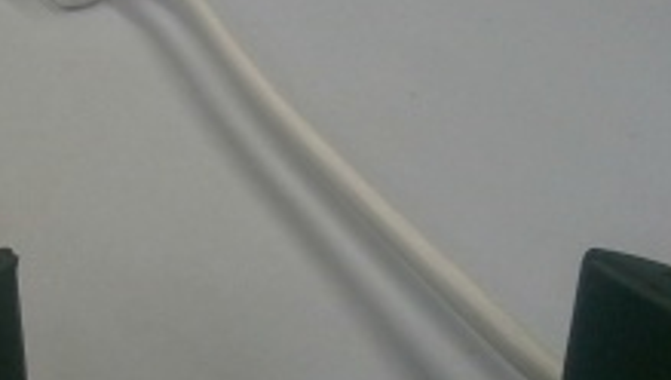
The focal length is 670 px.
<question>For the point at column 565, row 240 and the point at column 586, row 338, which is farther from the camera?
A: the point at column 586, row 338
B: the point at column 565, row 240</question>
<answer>B</answer>
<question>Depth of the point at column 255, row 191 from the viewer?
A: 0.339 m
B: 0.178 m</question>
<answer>B</answer>
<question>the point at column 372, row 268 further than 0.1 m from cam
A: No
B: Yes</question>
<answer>B</answer>
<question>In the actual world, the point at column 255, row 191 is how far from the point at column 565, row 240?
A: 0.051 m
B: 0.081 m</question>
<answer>B</answer>
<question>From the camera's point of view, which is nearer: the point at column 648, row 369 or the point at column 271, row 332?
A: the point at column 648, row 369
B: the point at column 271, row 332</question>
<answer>A</answer>
